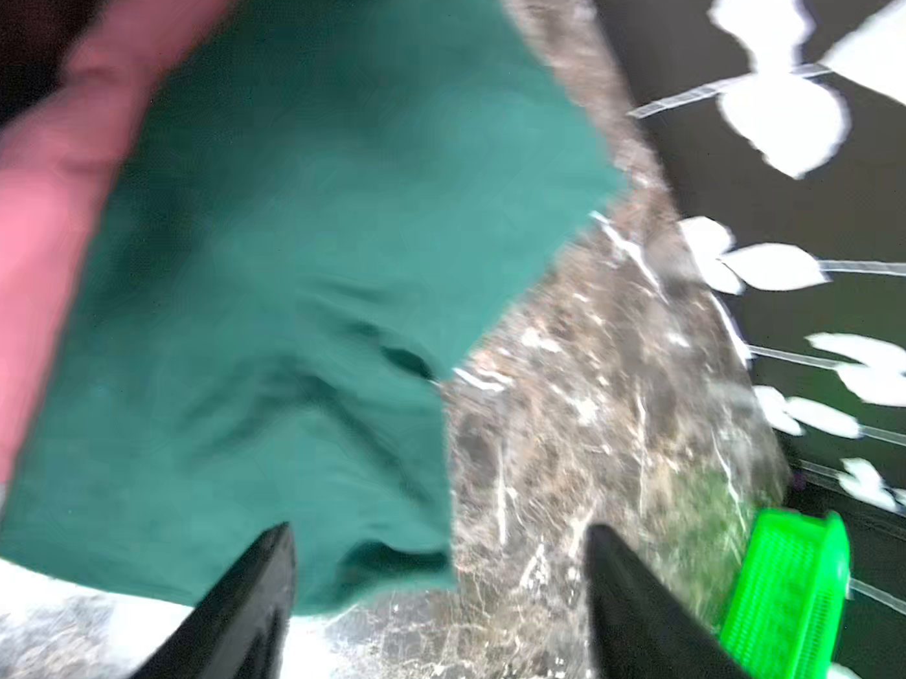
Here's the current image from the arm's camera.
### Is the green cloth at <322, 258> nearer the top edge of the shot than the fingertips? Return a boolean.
true

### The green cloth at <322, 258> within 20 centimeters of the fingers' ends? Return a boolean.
true

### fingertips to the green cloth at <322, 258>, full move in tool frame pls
left: 4.2 centimeters; up: 2.6 centimeters; forward: 9.2 centimeters

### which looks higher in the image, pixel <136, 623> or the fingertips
the fingertips

